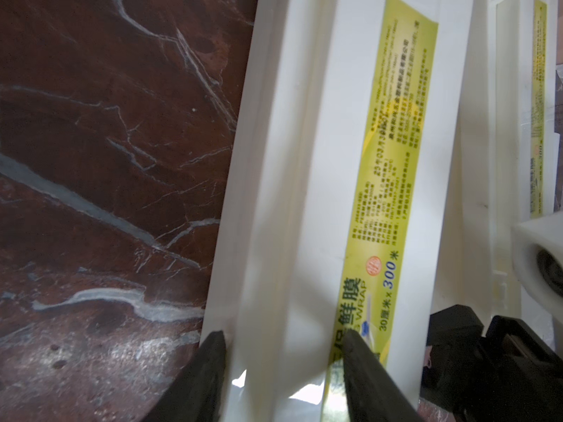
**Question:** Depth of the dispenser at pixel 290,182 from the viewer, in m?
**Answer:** 0.091

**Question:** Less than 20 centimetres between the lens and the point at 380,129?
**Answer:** yes

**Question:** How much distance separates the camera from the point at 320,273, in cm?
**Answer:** 9.0

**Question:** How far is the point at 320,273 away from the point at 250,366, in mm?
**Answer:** 41

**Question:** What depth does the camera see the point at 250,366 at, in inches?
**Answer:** 3.4

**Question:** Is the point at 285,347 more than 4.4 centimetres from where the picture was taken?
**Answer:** yes

